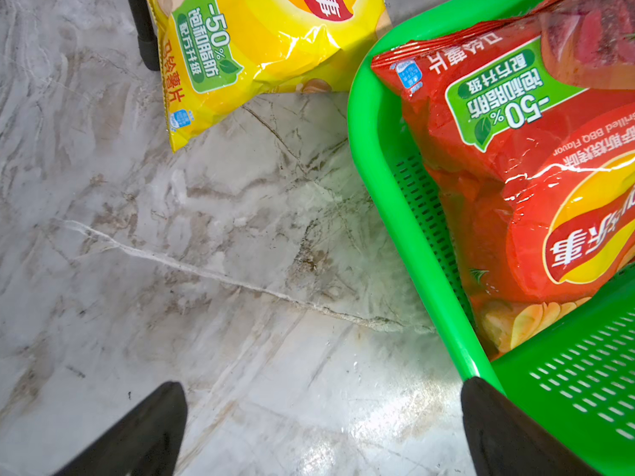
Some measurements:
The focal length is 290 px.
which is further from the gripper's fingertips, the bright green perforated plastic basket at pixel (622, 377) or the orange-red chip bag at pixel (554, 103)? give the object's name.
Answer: bright green perforated plastic basket
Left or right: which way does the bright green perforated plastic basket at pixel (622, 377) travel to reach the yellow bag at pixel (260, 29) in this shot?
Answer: left
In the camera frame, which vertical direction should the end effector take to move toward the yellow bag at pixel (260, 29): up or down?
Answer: up
